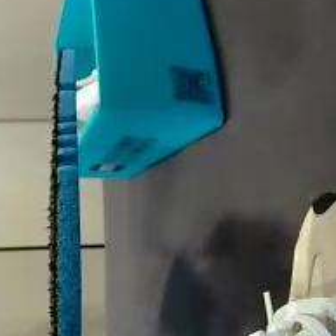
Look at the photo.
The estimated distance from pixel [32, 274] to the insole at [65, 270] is 1627 millimetres.
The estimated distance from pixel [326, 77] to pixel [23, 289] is 1610 millimetres.
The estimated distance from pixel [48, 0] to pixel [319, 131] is 1863 millimetres.
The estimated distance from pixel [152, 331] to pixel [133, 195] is 259 millimetres.
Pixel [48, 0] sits 1760 millimetres from the camera.
